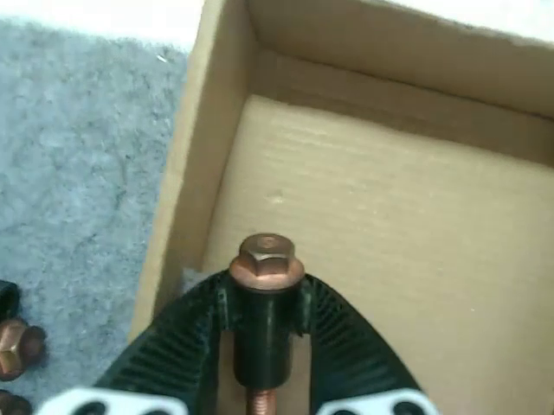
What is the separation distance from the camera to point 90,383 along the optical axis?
14.3cm

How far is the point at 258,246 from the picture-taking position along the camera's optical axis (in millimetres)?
110

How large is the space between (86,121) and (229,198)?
0.185ft

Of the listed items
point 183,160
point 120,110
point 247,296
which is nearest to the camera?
point 183,160

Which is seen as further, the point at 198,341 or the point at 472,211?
the point at 472,211

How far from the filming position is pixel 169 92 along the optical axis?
0.448 ft

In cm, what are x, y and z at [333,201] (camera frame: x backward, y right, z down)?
(-13.9, 1.7, -0.2)

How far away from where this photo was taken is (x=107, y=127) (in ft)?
0.449

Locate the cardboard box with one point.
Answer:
(389, 215)

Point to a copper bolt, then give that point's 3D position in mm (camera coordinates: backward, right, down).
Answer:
(267, 257), at (-107, -6, 14)

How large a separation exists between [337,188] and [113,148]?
3.14 inches

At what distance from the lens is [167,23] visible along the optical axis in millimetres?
135

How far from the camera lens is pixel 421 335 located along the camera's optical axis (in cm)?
14.4

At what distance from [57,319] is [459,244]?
0.147m

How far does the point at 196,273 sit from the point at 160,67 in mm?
73

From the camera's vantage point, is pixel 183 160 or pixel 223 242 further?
pixel 223 242

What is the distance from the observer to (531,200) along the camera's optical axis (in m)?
0.141

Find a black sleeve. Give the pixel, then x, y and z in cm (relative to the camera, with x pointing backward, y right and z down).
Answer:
[260,337], at (-11.0, -0.8, 3.6)

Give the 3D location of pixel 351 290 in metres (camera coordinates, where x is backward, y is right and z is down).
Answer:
(-0.142, 0.023, 0.030)

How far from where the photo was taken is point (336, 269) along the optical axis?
141 millimetres
